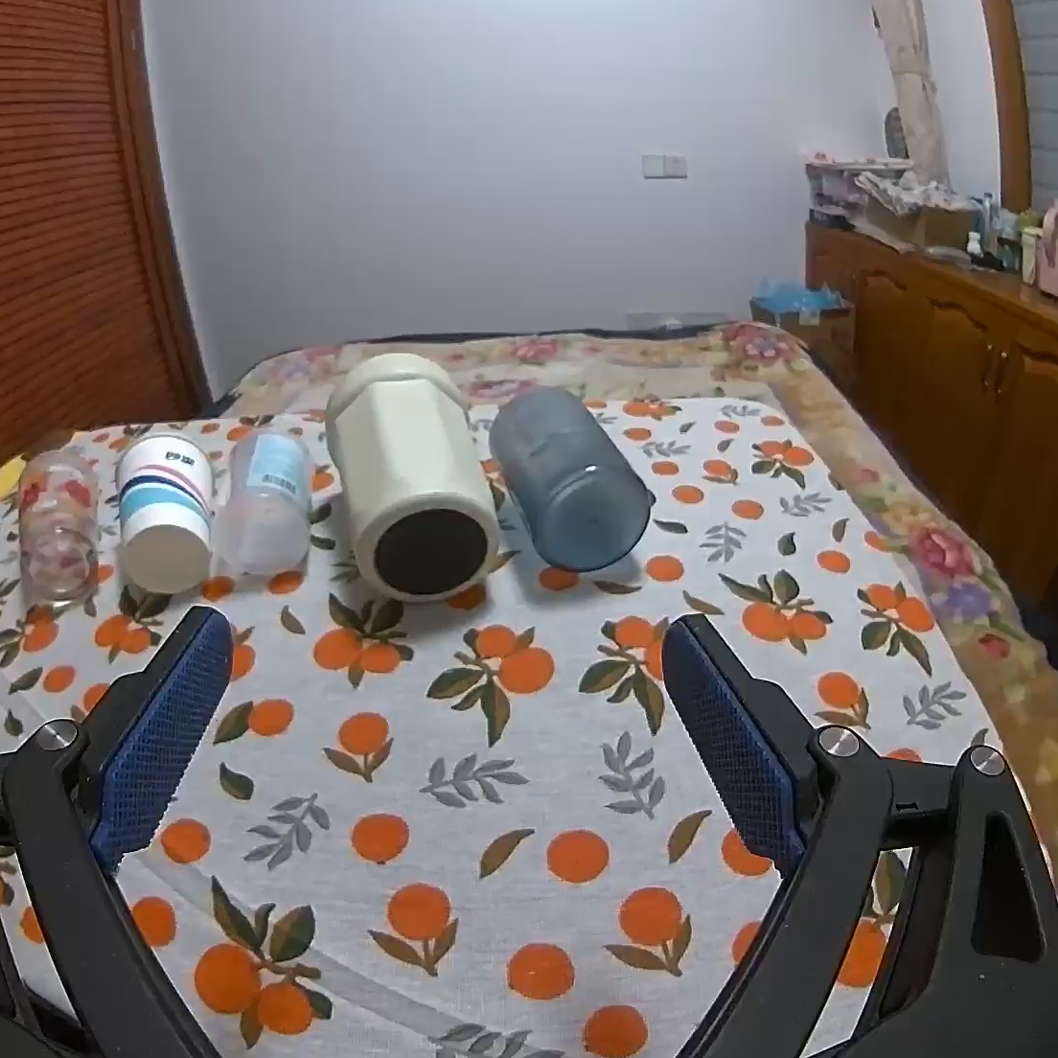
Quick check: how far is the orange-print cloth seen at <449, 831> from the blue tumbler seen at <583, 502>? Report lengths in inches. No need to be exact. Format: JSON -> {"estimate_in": 6}
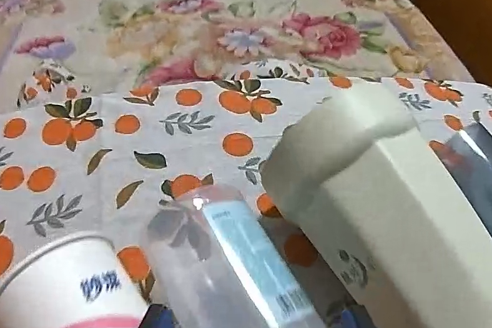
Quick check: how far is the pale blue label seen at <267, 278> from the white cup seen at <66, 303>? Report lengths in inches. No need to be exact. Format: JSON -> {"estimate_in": 3}
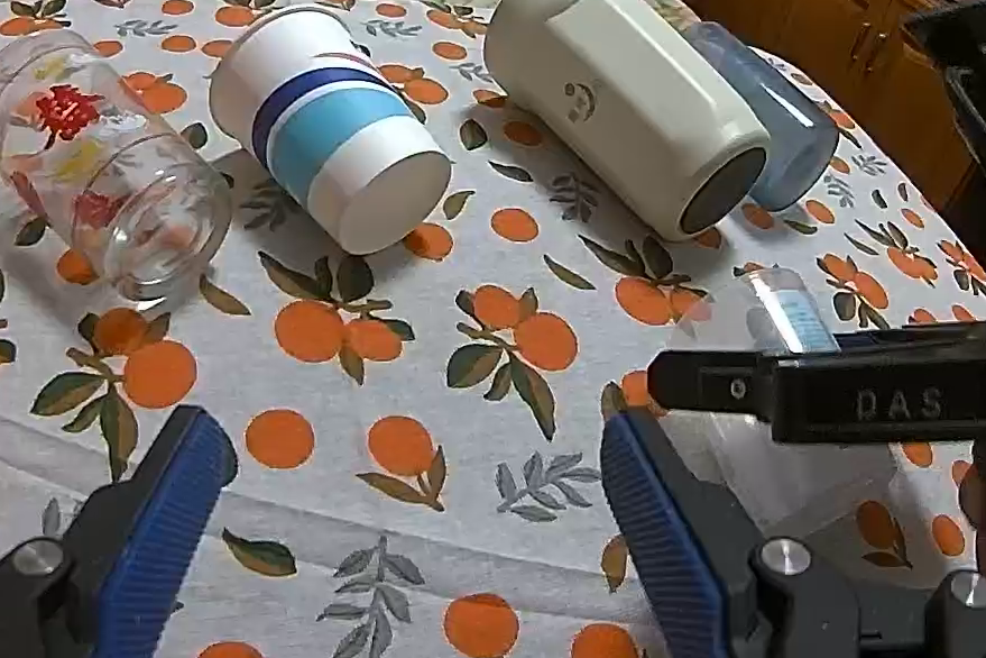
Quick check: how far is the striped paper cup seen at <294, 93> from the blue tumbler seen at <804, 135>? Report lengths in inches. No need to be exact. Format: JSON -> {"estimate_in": 10}
